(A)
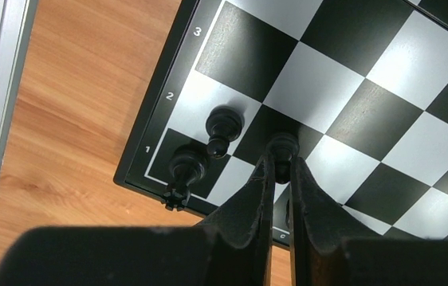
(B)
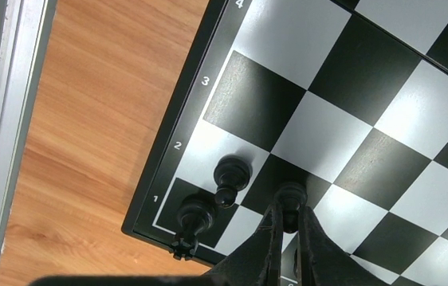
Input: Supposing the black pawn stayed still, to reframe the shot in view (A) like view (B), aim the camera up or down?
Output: up
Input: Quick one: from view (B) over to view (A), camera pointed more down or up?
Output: down
